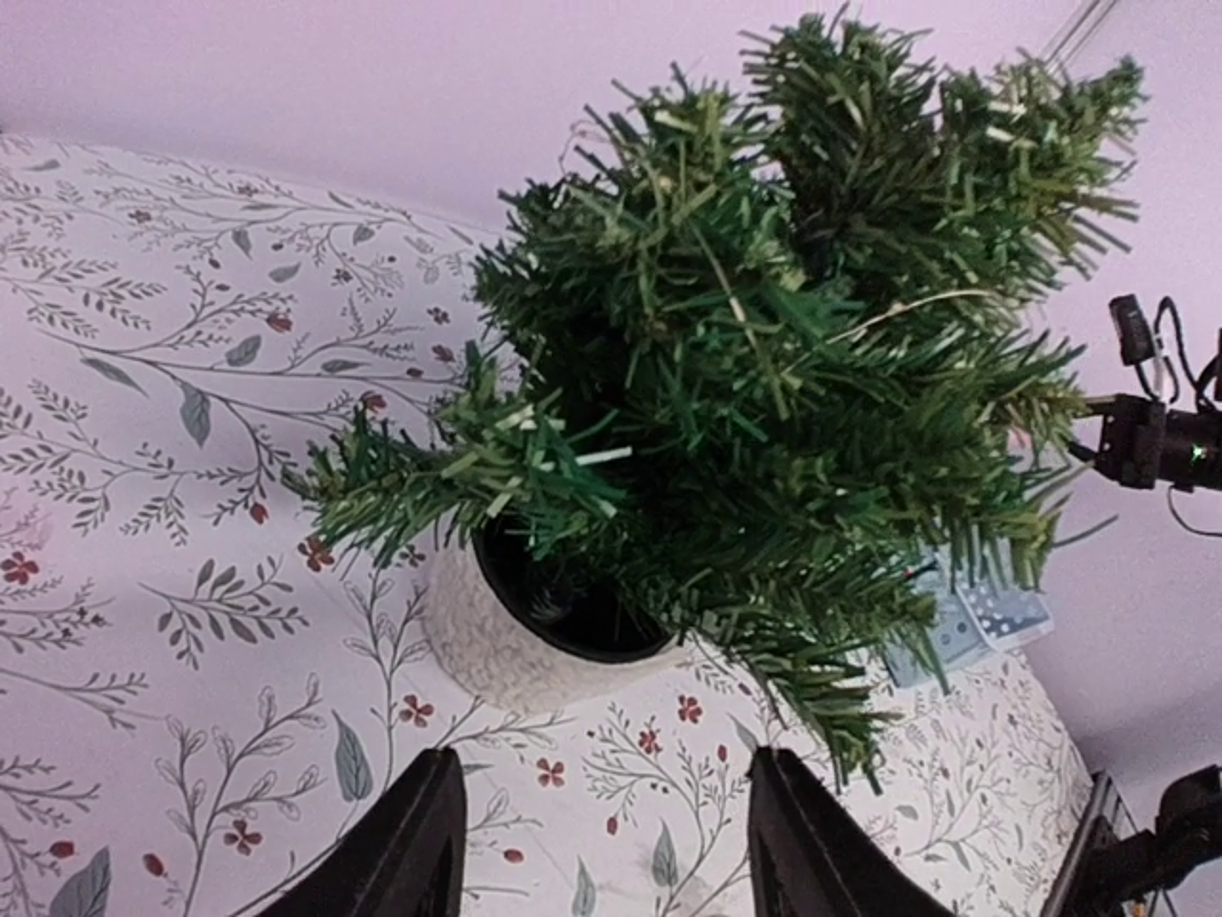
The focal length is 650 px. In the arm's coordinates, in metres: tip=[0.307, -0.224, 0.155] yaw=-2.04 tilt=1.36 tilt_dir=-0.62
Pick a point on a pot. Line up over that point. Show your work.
Pot: at (499, 640)
Where the gripper would land: (362, 890)
Offset right in the picture ≈ 0.021 m
Offset up in the picture ≈ 0.089 m
Picture right, in the arm's axes = (cos(yaw), sin(yaw)) = (cos(-2.04), sin(-2.04)) = (-0.452, -0.892)
Picture up, in the arm's axes = (-sin(yaw), cos(yaw)) = (0.892, -0.452)
Move = offset right × picture right + offset up × picture up = 0.021 × (-0.452, -0.892) + 0.089 × (0.892, -0.452) = (0.070, -0.059) m
Goal = tip + move = (0.307, -0.224) + (0.070, -0.059) = (0.377, -0.283) m
Length of the move = √(0.070² + (-0.059)²) = 0.092 m
Lined up before moving (within 0.02 m)? 0.092 ≥ 0.02, so no
